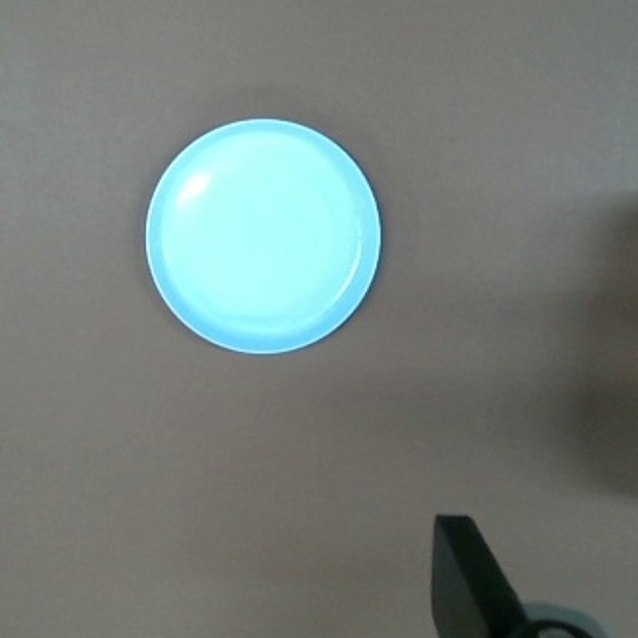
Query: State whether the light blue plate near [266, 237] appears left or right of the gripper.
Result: right
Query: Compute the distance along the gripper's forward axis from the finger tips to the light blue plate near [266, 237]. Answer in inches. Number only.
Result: 17.6
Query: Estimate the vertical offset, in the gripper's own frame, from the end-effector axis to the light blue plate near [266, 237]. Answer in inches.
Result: 2.1 up
